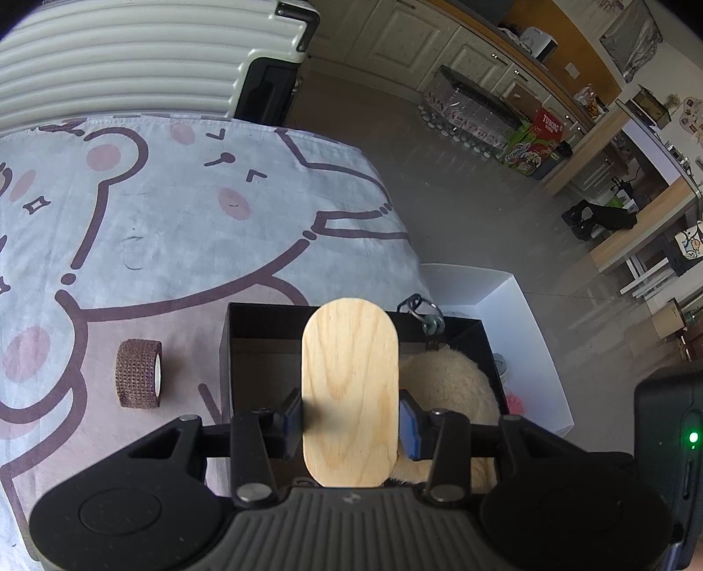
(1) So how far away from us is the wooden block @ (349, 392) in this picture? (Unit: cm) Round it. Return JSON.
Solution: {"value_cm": 12}
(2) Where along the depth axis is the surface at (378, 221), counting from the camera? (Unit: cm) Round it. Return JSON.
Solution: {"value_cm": 36}
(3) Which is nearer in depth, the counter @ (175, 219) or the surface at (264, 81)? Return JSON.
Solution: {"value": "counter @ (175, 219)"}
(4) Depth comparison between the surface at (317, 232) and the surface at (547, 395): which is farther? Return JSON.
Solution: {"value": "surface at (547, 395)"}
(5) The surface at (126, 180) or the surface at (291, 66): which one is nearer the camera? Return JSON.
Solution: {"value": "surface at (126, 180)"}
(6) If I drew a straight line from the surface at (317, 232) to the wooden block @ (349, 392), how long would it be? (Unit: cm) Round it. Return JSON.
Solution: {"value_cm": 22}
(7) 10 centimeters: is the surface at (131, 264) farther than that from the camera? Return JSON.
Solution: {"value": true}
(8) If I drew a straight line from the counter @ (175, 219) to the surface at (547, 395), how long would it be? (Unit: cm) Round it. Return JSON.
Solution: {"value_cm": 55}
